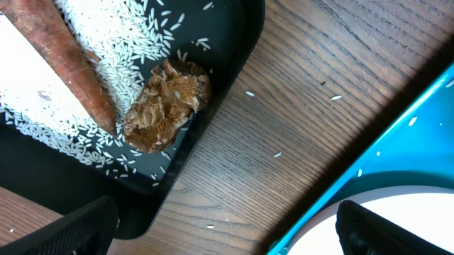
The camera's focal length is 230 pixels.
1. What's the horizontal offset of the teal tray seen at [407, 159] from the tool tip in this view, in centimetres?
right: 12.5
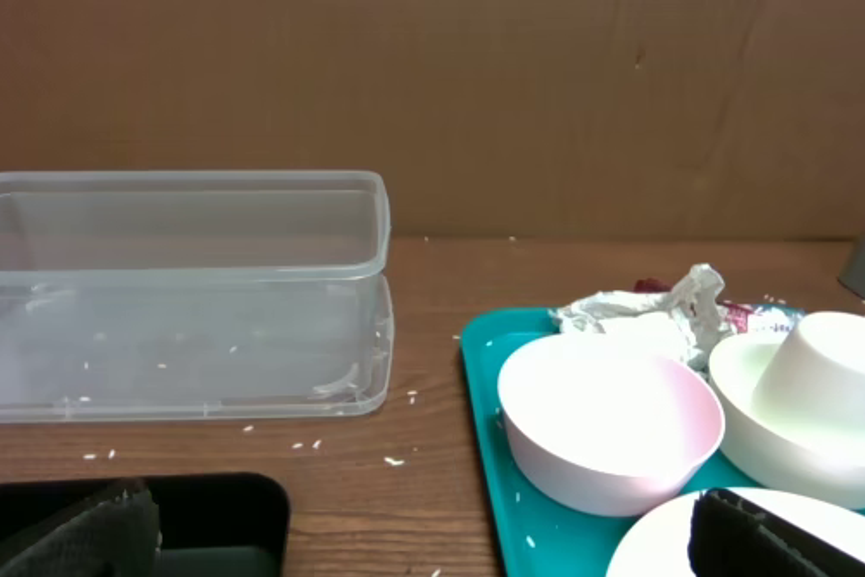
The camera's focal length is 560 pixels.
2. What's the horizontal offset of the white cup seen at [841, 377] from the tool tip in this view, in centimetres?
right: 20.6
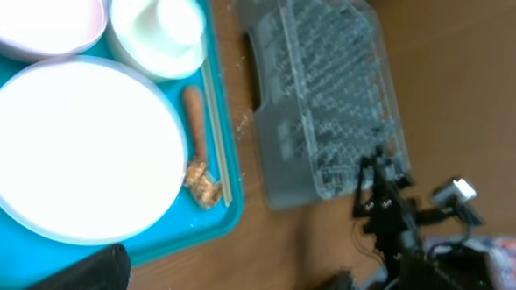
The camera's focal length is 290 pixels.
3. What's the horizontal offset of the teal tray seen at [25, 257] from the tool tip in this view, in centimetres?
left: 20.5
